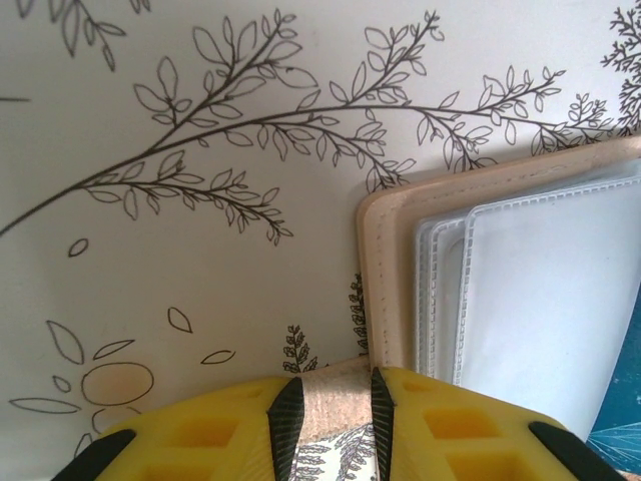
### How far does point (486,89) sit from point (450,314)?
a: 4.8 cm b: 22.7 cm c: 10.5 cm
a

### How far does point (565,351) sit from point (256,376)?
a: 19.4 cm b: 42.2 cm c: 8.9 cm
c

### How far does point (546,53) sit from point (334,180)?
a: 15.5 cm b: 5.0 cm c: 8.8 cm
b

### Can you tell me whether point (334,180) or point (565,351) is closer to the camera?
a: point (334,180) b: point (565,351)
a

